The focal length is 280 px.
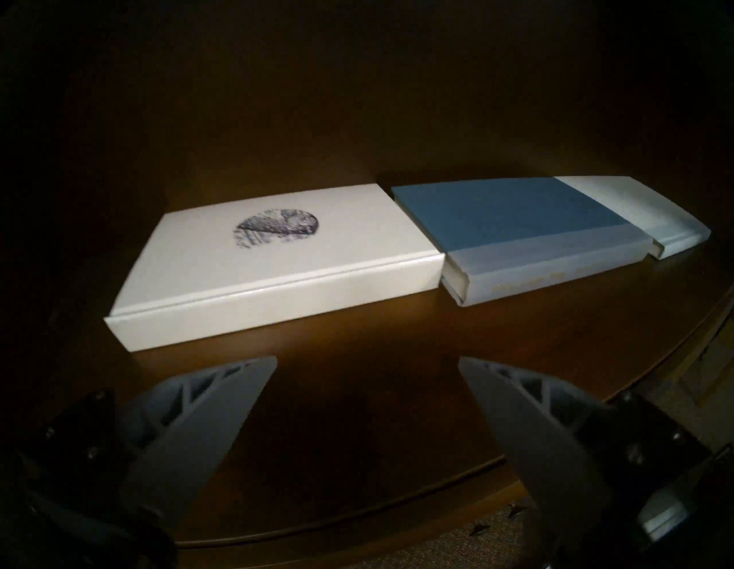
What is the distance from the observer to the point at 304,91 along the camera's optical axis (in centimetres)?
23.9

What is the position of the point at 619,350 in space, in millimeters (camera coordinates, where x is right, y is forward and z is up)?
(183, 173, -46)

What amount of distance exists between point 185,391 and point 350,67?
0.287 m

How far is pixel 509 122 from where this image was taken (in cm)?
31.4

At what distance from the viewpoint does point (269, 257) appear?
199 millimetres

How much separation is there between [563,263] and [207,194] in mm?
336

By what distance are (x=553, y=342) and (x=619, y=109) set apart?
447 millimetres

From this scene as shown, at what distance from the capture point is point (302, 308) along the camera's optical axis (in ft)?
0.636

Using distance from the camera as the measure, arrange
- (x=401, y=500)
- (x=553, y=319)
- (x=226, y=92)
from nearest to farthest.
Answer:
(x=401, y=500) < (x=553, y=319) < (x=226, y=92)

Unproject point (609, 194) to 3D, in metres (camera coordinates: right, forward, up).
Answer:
(0.348, 0.344, 0.130)

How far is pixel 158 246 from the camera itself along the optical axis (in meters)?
0.216

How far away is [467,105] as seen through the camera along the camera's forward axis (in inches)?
11.36

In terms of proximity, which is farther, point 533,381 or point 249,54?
point 249,54

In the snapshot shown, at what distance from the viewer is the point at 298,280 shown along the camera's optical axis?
0.595 feet

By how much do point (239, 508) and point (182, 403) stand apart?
82 millimetres

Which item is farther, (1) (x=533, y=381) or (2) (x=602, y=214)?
(2) (x=602, y=214)

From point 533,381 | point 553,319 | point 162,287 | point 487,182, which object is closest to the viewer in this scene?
point 533,381

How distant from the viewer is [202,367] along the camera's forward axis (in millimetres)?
167

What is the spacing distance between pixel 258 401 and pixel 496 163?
0.379m

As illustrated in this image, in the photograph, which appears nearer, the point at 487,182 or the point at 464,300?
the point at 464,300

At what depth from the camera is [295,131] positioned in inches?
10.21

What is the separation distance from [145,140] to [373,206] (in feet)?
0.738

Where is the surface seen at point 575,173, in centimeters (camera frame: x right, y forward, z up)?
(33.5, 39.8, 17.9)
